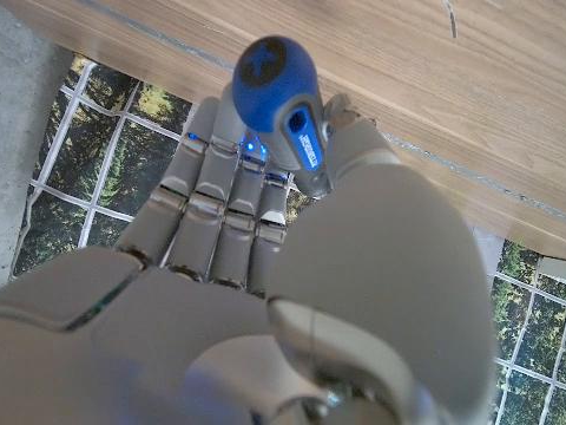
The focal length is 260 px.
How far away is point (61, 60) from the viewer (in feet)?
1.779

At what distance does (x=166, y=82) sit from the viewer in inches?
20.00

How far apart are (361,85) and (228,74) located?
0.639 feet

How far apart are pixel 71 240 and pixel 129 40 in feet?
1.349

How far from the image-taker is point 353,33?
0.726 ft

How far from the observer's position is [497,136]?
11.43 inches

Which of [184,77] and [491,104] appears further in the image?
[184,77]

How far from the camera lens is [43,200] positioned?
1.765ft

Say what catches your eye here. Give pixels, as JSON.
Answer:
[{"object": "blue-handled screwdriver", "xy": [278, 87]}]

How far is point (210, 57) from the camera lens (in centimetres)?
34.5

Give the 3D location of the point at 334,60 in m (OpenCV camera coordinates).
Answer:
(0.049, -0.135, 0.263)

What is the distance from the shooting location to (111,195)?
1.832 feet

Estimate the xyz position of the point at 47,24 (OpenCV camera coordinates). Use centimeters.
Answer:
(-41.5, -30.6, 44.3)

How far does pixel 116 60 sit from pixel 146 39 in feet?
0.616

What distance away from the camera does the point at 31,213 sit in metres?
0.537

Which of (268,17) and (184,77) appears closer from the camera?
(268,17)

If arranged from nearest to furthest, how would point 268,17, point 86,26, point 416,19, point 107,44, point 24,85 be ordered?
point 416,19, point 268,17, point 86,26, point 107,44, point 24,85

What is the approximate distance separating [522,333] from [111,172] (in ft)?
3.650
